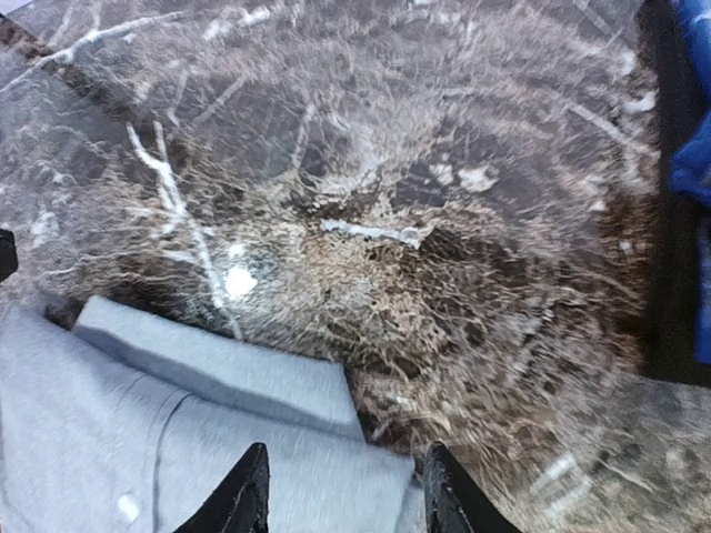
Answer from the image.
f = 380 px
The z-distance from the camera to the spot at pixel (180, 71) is 19.0 cm.
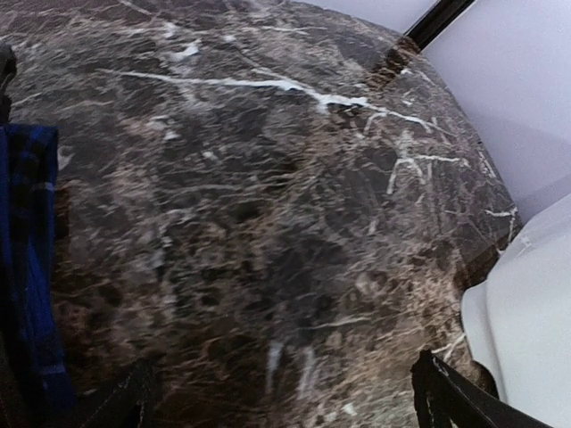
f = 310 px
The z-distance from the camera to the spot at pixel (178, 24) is 17.4 cm.
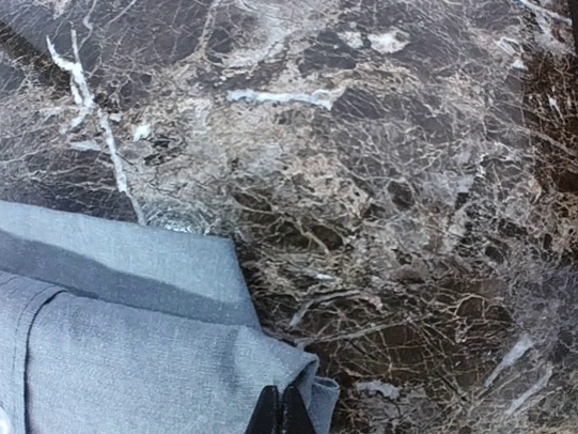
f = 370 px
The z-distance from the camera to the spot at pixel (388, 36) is 13.4 cm.
